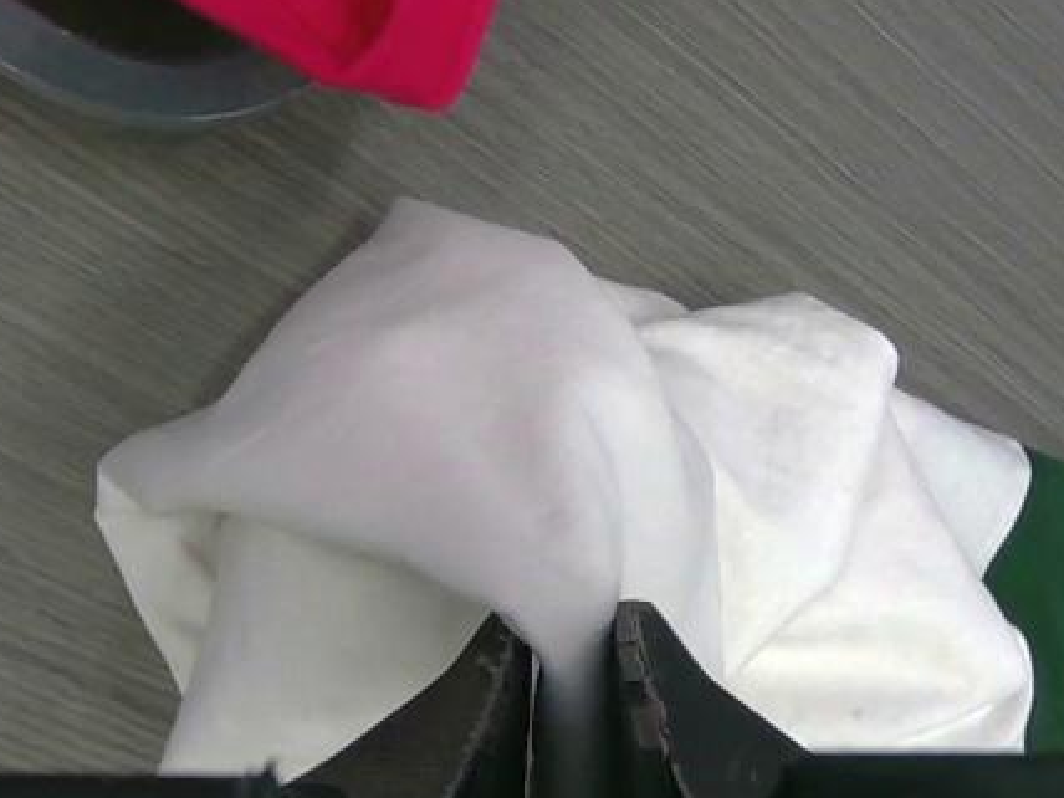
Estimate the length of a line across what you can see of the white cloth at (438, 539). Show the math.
Physical span ~ 26.9 cm
Edge pixels: (105, 459), (1031, 682)
Span in pixels = sqrt((1031 - 105)**2 + (682 - 459)**2) = 952 px
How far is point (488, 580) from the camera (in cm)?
14.1
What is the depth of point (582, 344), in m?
0.172
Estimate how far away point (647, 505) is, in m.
0.173
